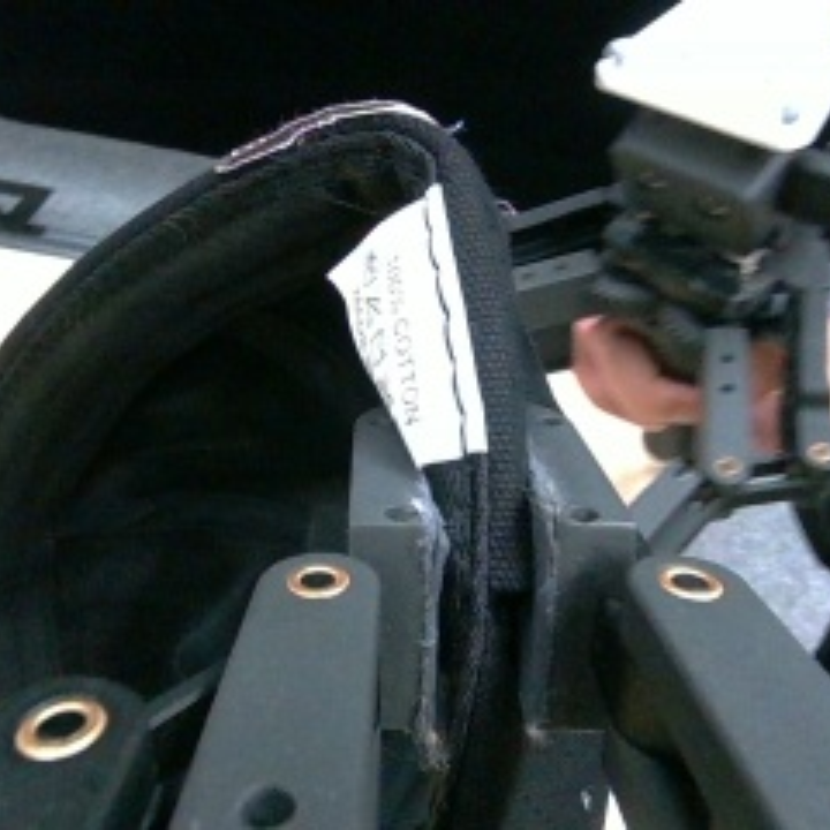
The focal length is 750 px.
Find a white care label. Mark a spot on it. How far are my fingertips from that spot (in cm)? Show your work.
Where the fingertips would meet: at (455, 465), depth ≈ 11.4 cm
White care label: at (399, 281), depth ≈ 9.4 cm
Forward = object depth − fingertip depth = 9.4 − 11.4 = -2.0 cm
Right of the fingertips ≈ -0.9 cm
Down from the fingertips ≈ -2.4 cm
Straight-line distance = √(forward² + right² + down²) = √((-2.0)² + (-0.9)² + (-2.4)²) = 3.3 cm
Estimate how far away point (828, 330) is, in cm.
19.4
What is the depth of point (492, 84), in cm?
116.3
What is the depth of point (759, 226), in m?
0.193
